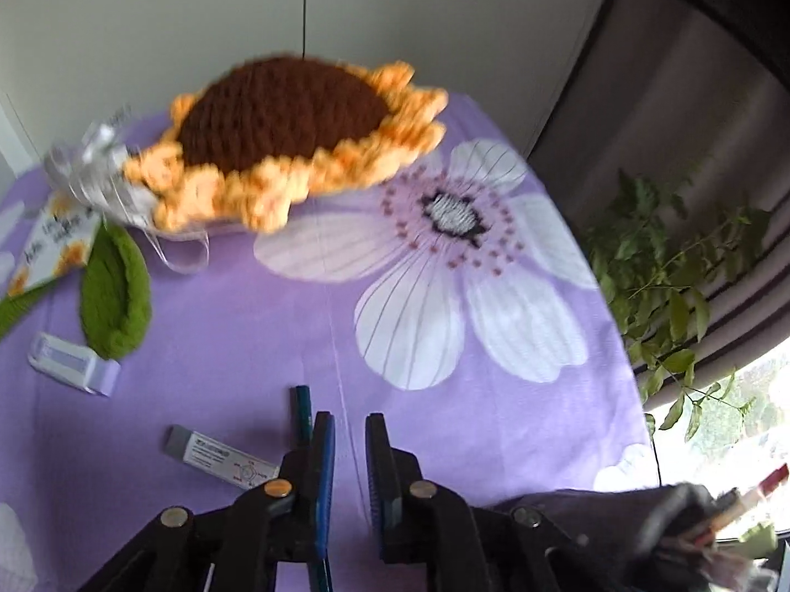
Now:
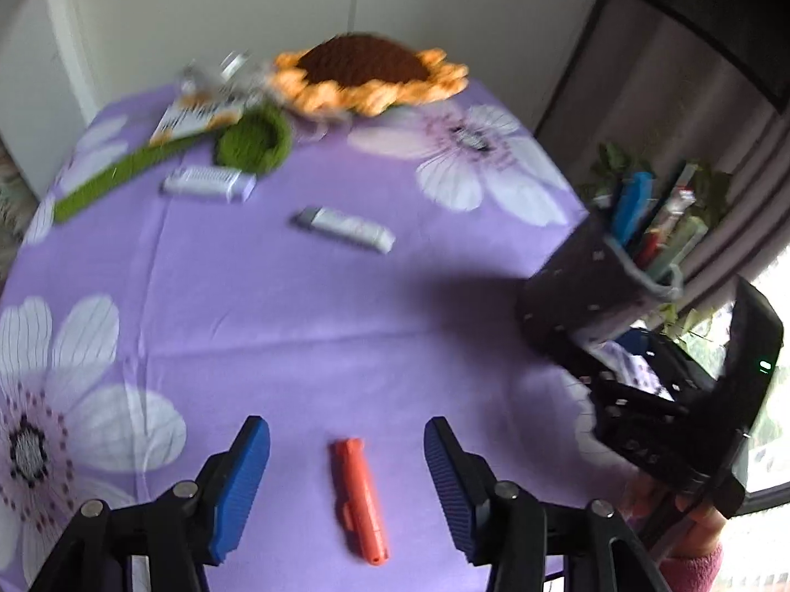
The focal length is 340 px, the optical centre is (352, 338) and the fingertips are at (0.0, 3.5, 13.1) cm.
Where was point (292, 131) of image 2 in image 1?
[155, 269]
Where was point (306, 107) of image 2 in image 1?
[169, 223]
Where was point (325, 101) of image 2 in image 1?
[197, 210]
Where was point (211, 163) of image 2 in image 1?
[77, 319]
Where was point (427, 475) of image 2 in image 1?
out of view
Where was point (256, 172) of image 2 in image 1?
[111, 357]
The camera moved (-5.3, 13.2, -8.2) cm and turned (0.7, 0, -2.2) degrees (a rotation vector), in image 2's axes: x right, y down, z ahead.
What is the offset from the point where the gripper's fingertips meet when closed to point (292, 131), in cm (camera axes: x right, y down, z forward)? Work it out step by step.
In image 1: (155, 269)
Lens distortion: too large to triangulate
Depth by eye ≈ 25.0 cm
Right of the camera ≈ -5.2 cm
Down from the camera ≈ -17.9 cm
From the fingertips = (right, down, depth) - fingertips = (-5.2, -17.9, 25.0) - (0.0, 3.5, 13.1) = (-5.2, -21.4, 11.9) cm
Between the fingers? no
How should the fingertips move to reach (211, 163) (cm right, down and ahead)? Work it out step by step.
In image 1: (77, 319)
Lens distortion: too large to triangulate
Depth by eye ≈ 24.9 cm
Right of the camera ≈ -12.3 cm
Down from the camera ≈ -15.3 cm
From the fingertips = (right, down, depth) - fingertips = (-12.3, -15.3, 24.9) - (0.0, 3.5, 13.1) = (-12.3, -18.8, 11.8) cm
Between the fingers? no
